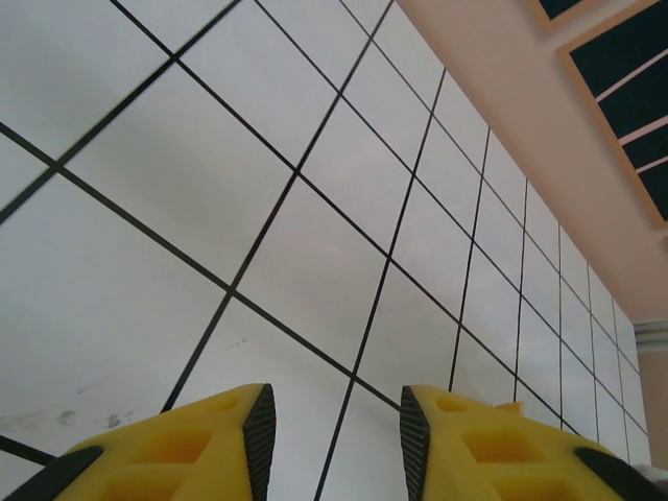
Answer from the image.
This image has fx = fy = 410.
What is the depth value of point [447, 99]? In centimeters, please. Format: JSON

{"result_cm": 47.2}

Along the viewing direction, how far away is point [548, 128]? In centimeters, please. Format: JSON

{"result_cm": 53.0}

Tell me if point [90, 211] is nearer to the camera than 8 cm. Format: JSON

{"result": false}

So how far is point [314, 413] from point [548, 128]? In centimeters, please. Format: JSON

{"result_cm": 48.3}

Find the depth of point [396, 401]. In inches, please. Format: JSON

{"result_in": 11.2}

